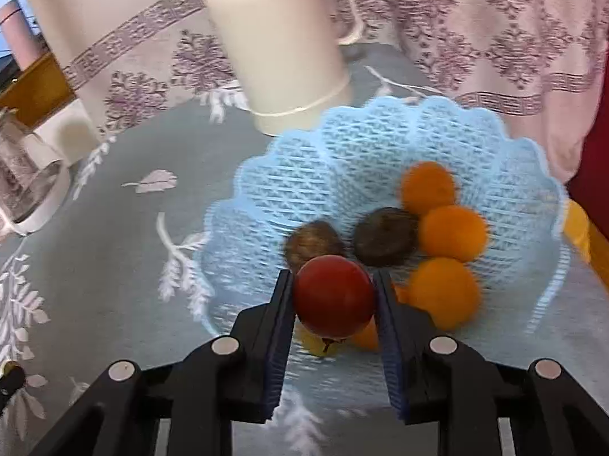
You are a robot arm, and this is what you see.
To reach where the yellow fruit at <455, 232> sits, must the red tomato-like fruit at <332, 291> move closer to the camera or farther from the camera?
farther
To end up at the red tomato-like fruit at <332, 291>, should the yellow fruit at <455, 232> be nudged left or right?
left
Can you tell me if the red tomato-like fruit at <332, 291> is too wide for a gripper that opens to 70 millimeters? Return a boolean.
false
